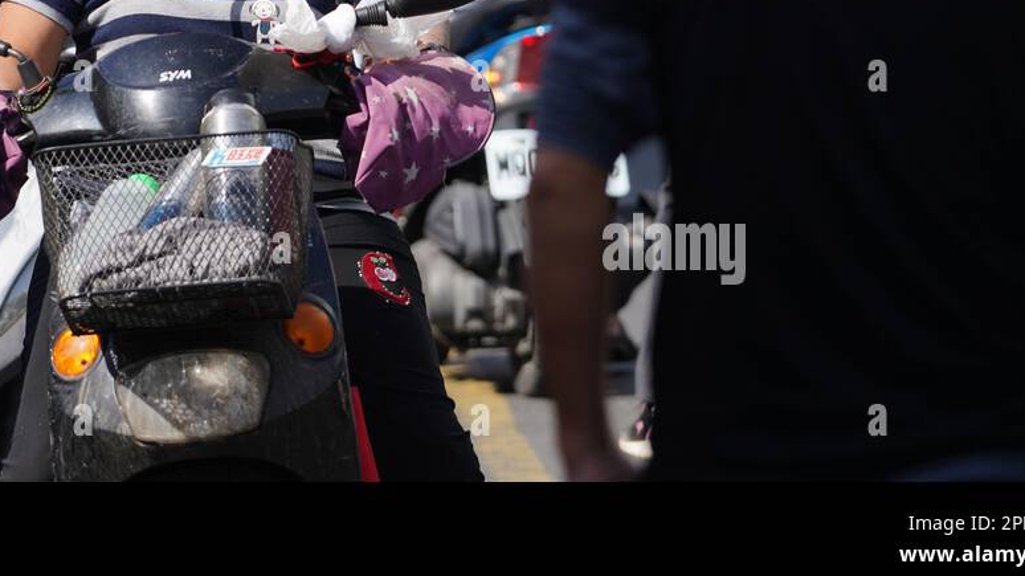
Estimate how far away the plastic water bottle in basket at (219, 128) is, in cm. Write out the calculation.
Edges: (230, 91), (239, 203)
Physical size ≈ 14.4 cm
Apparent size = √((239 − 230)² + (203 − 91)²) = 112 px
Focal length ≈ 2880 px
Distance from the camera = focal length × physical size ÷ apparent size = 2880 × 14.4 ÷ 112 = 370.3 cm
